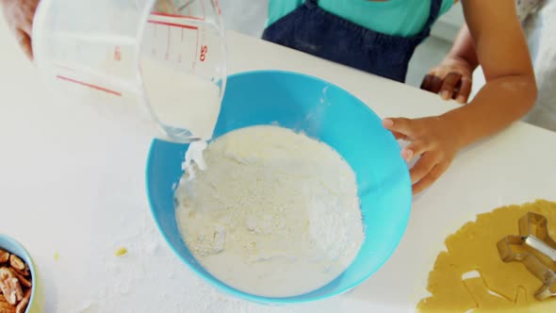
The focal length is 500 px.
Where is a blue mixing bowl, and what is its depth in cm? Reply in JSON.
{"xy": [321, 125], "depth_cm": 53.1}
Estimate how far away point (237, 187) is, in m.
0.48
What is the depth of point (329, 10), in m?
0.67
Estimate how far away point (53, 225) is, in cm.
45.8
